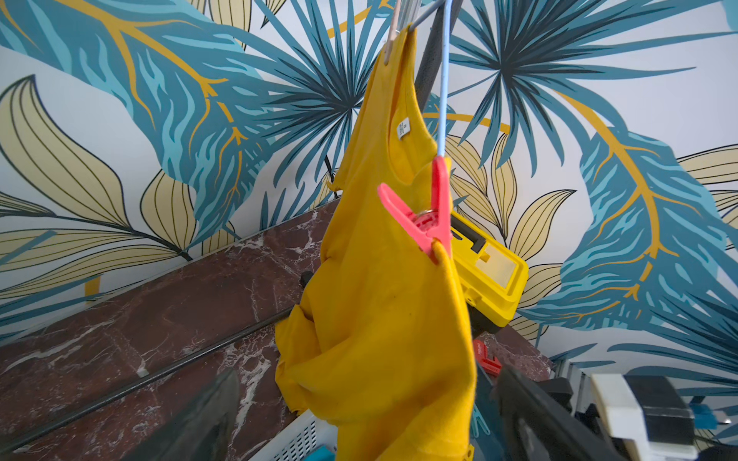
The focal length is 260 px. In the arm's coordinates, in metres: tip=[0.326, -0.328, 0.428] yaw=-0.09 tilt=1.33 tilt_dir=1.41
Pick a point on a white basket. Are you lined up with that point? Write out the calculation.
White basket: at (308, 433)
Where the gripper would land, going straight down: below the image
Error right in the image ~ 0.014 m
Error up in the image ~ 0.054 m
Image right, in the arm's axes = (cos(yaw), sin(yaw)) = (cos(-0.09), sin(-0.09)) = (0.996, -0.090)
Image up, in the arm's axes = (-sin(yaw), cos(yaw)) = (0.090, 0.996)
Move = error right * image right + error up * image up = 0.014 * (0.996, -0.090) + 0.054 * (0.090, 0.996) = (0.019, 0.053) m
Target = tip + move = (0.326, -0.328) + (0.019, 0.053) = (0.345, -0.275) m
Length of the move = sqrt(0.019**2 + 0.053**2) = 0.056 m
Lined up (within 0.02 m)? 0.056 >= 0.02, so no
